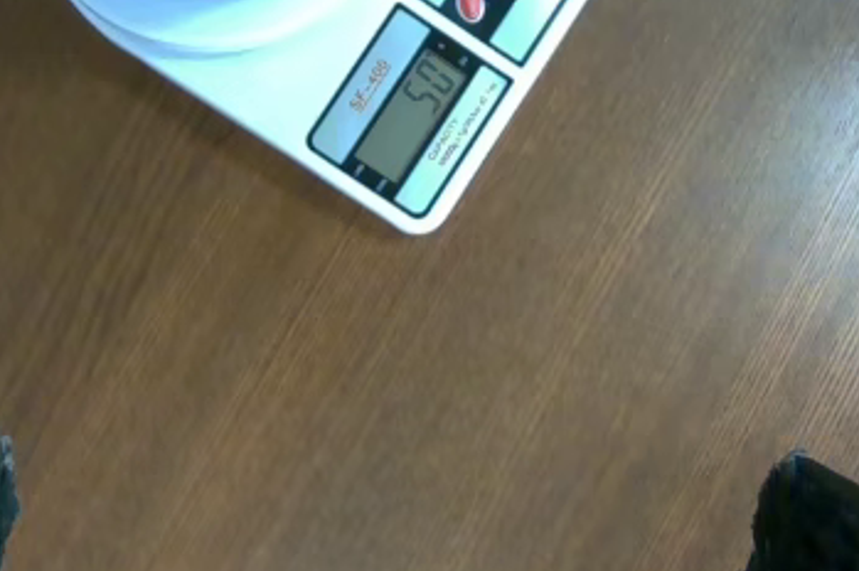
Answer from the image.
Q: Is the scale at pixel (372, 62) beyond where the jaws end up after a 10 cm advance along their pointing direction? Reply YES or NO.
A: YES.
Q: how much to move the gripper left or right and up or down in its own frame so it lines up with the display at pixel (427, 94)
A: 1.2 cm to the right and 2.6 cm down.
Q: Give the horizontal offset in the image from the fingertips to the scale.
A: 0.9 cm to the left.
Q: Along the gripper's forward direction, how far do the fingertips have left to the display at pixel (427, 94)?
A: 23.3 cm.
